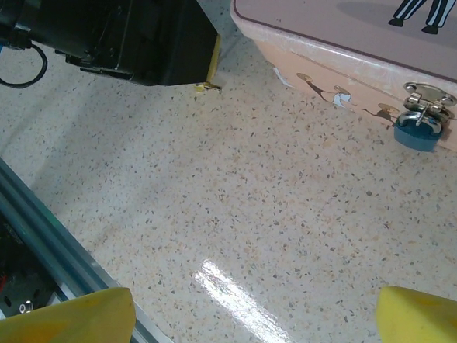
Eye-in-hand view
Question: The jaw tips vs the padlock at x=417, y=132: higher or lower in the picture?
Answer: Lower

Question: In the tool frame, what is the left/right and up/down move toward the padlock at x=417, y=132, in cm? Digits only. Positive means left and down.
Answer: -9.1, -2.7

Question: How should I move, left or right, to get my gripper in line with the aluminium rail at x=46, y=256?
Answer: left

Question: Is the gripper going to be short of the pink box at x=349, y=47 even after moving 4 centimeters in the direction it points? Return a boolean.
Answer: True

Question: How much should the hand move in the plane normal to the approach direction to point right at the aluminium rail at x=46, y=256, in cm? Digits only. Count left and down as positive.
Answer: 23.3, 14.7

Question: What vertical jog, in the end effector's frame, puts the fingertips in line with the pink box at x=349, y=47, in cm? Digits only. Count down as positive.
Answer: -6.9

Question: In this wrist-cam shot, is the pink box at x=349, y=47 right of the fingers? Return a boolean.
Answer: True

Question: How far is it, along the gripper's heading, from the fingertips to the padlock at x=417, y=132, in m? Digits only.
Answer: 0.097

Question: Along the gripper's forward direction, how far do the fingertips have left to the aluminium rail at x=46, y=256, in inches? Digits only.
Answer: 8.0

